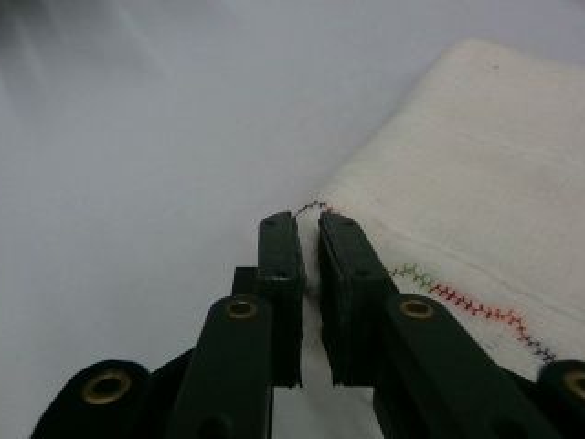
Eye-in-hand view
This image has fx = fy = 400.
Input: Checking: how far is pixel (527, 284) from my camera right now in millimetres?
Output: 97 millimeters.
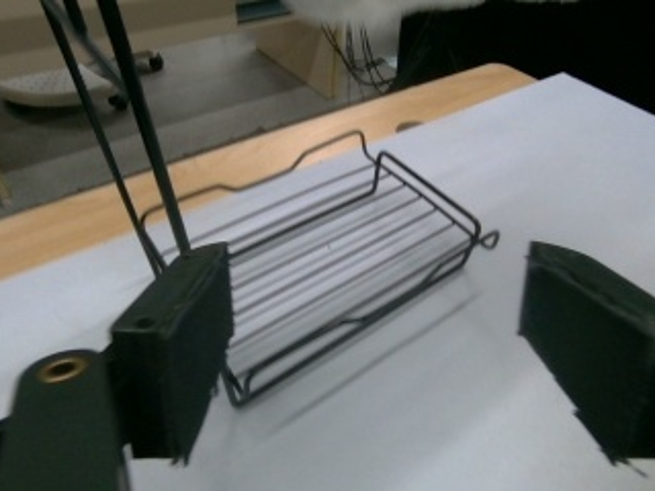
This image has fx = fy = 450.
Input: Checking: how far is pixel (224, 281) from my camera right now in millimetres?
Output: 92 millimeters.
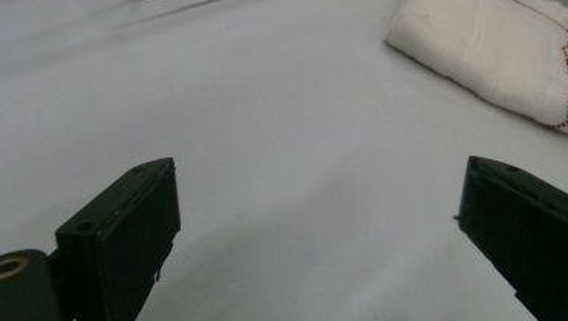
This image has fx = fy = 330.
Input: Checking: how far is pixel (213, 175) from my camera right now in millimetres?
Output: 146 millimeters.
